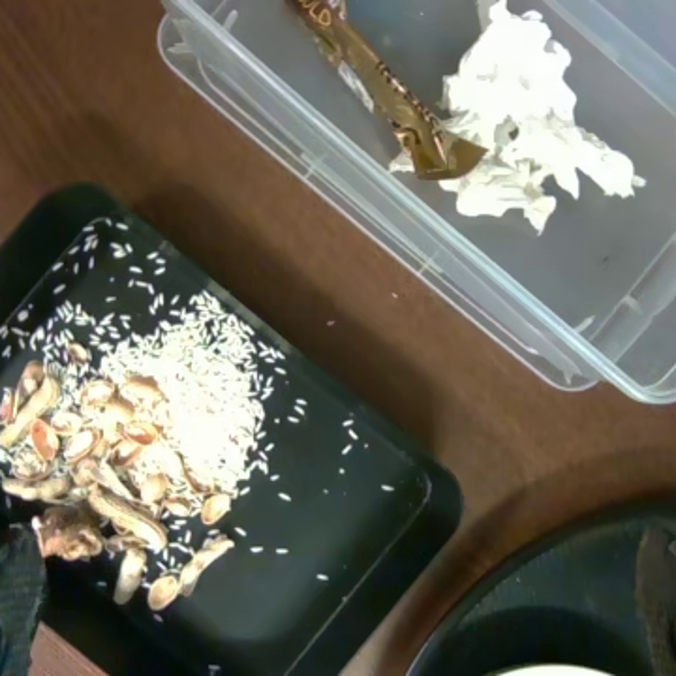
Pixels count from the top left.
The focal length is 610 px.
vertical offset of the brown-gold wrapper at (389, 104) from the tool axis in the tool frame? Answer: Move 1.7in up.
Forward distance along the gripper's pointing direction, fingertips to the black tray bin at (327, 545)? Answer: Still 7.5in.
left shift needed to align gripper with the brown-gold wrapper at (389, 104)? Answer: no
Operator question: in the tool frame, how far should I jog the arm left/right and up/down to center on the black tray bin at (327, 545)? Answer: Move the gripper 0.4in left and 7.3in down.
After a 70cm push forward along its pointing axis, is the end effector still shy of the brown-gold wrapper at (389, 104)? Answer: no
